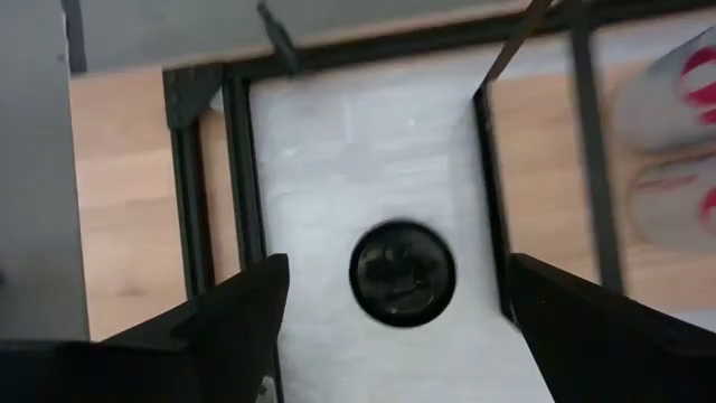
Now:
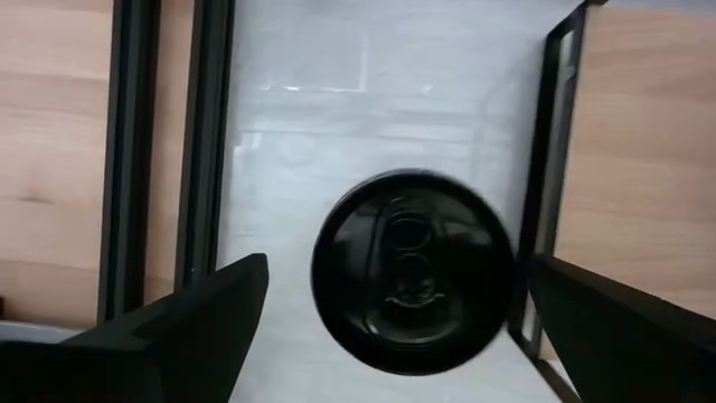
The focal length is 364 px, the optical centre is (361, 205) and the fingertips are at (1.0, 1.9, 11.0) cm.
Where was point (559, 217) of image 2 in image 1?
[509, 221]
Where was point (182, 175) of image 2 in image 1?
[239, 253]
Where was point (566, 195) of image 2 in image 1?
[509, 204]
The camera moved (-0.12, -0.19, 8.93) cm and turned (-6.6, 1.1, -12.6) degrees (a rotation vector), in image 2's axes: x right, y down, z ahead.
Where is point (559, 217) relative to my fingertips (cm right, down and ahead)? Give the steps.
In image 1: (509, 221)
Lens distortion: small
Without the rotation = (509, 221) rotated by (6.6, -1.1, 12.6) degrees = (498, 210)
Shift in x = 498 - 559 = -61 px
Pixels from centre = 498 - 361 = 137 px
Depth = (focal length * move right - pixels from centre * move ahead) / shift = (364 * (-0.12) - 137 * 8.93) / (-61) = (-43.68 - 1223.41) / (-61) = -1267.09 / (-61) = 20.8 cm
Right of the camera = (x - centre x) * depth / focal length = (559 - 361) * 20.8 / 364 = 11.3 cm
Down from the camera = (y - centre y) * depth / focal length = (217 - 205) * 20.8 / 364 = 0.7 cm
Offset = (right, down, depth) - fingertips = (11.3, 0.7, 20.8) - (1.0, 1.9, 11.0) = (10.3, -1.2, 9.8) cm
If I closed now, would that point be between the fingertips? no
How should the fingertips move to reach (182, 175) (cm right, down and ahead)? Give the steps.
In image 1: (239, 253)
Lens distortion: small
Without the rotation = (239, 253) rotated by (6.6, -1.1, 12.6) degrees = (229, 183)
Shift in x = 229 - 182 = 47 px
Pixels from centre = 229 - 361 = -132 px
Depth = (focal length * move right - pixels from centre * move ahead) / shift = (364 * (-0.12) - (-132) * 8.93) / 47 = (-43.68 - (-1178.76)) / 47 = 1135.08 / 47 = 24.2 cm
Right of the camera = (x - centre x) * depth / focal length = (182 - 361) * 24.2 / 364 = -11.9 cm
Down from the camera = (y - centre y) * depth / focal length = (175 - 205) * 24.2 / 364 = -2.0 cm
Offset = (right, down, depth) - fingertips = (-11.9, -2.0, 24.2) - (1.0, 1.9, 11.0) = (-12.9, -3.9, 13.2) cm
If I closed now, would that point be between the fingertips? no
